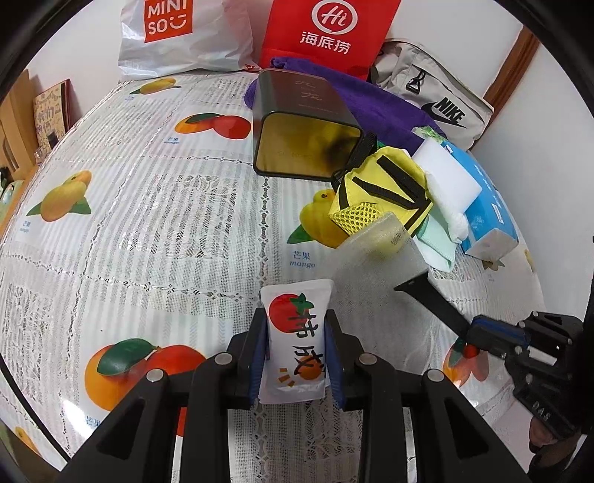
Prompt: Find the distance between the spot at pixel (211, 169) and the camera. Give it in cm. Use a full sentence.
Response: Seen from the camera, the spot at pixel (211, 169) lies at a depth of 17.0 centimetres.

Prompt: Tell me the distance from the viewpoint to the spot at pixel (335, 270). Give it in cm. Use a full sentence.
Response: The distance between the lens and the spot at pixel (335, 270) is 14.7 centimetres.

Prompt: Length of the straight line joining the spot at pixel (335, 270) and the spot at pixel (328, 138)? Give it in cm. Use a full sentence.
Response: Going straight from the spot at pixel (335, 270) to the spot at pixel (328, 138) covers 9.8 centimetres.

